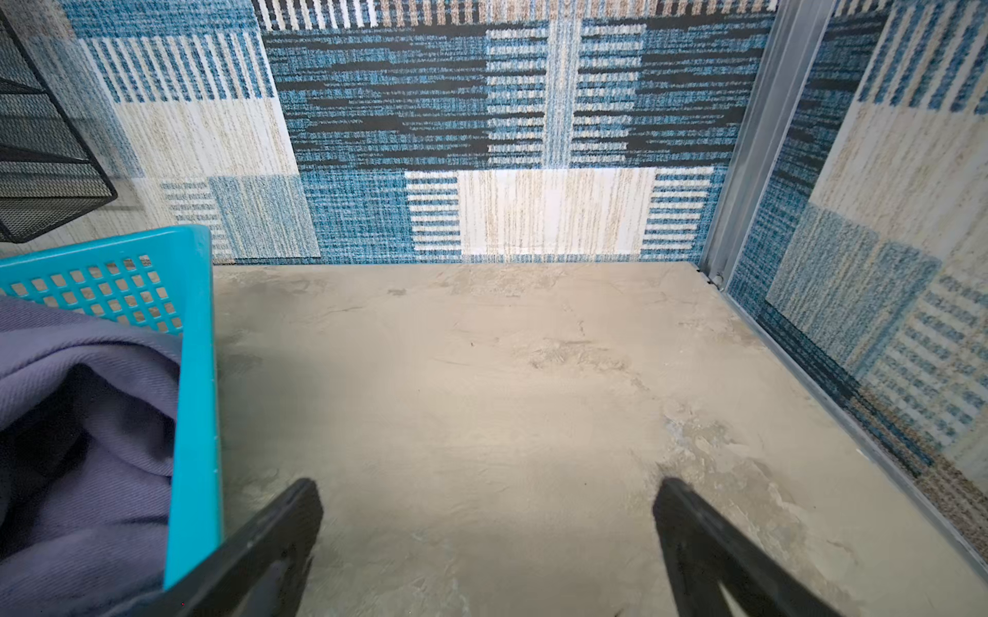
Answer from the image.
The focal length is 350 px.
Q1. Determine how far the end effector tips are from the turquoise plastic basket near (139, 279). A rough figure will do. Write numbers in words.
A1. thirty-nine centimetres

